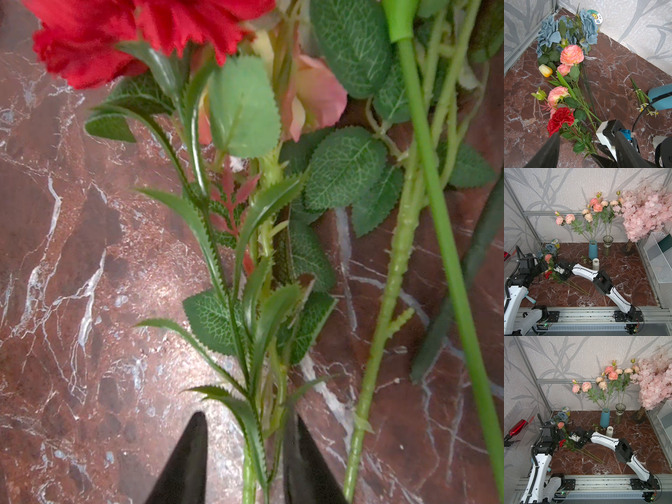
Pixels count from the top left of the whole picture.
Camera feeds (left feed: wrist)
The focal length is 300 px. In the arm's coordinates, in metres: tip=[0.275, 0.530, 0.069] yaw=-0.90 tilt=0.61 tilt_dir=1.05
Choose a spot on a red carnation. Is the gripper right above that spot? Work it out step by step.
Red carnation: pixel (150, 27)
Where the gripper would land: (272, 375)
Error right in the image: about -0.016 m
Error up in the image: about 0.101 m
Image right, in the arm's axes = (cos(yaw), sin(yaw)) = (cos(-0.90), sin(-0.90)) = (0.622, -0.783)
Image up, in the arm's axes = (-sin(yaw), cos(yaw)) = (0.783, 0.622)
Move = error right * image right + error up * image up = -0.016 * (0.622, -0.783) + 0.101 * (0.783, 0.622) = (0.069, 0.075) m
New position = tip + move = (0.275, 0.530) + (0.069, 0.075) = (0.344, 0.605) m
Distance to move = sqrt(0.069^2 + 0.075^2) = 0.102 m
Lined up (within 0.02 m)? 0.102 >= 0.02, so no
